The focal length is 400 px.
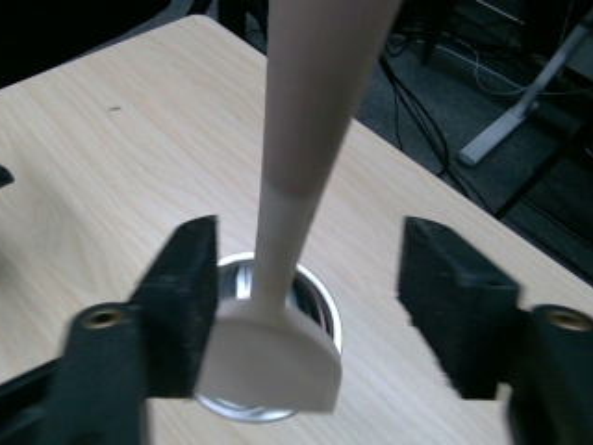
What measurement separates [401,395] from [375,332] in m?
0.05

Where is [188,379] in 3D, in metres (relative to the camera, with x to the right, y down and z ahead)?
(-0.020, 0.029, 0.074)

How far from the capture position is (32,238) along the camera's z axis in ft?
1.19

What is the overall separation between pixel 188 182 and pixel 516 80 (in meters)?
1.74

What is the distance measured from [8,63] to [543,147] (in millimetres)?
1610

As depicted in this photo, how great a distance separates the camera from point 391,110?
1.50 metres

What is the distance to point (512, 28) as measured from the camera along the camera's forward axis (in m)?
1.75

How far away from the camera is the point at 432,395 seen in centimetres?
33.7

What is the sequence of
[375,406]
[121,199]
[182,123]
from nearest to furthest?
1. [375,406]
2. [121,199]
3. [182,123]

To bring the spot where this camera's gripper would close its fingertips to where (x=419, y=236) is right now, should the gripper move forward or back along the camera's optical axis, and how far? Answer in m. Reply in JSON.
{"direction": "back", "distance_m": 0.022}

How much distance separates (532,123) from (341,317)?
1.54 m

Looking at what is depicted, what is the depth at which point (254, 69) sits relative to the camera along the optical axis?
53.8 centimetres

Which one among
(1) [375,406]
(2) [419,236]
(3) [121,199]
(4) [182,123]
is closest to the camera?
(2) [419,236]

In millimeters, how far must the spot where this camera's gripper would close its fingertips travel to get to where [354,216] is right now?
320

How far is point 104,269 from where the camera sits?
355mm

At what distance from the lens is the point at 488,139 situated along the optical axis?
4.645 ft

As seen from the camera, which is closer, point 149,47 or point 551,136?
point 149,47

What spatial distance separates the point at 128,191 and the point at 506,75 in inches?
70.16

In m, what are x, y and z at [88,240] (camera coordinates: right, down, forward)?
(-0.196, 0.017, 0.368)

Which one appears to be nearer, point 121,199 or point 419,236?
point 419,236

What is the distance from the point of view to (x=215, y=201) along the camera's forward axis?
41.1cm

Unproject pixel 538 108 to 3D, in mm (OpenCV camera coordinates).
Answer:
(932, -441, 1597)

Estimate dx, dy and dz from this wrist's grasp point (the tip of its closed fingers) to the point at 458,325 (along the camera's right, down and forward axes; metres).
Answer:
(0.027, 0.012, -0.037)

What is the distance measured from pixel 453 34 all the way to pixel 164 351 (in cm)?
207.1

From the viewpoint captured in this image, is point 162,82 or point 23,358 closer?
point 23,358

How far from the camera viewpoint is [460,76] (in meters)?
1.67

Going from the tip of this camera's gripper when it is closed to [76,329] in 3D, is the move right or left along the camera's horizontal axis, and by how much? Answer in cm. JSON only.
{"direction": "left", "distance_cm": 3.7}
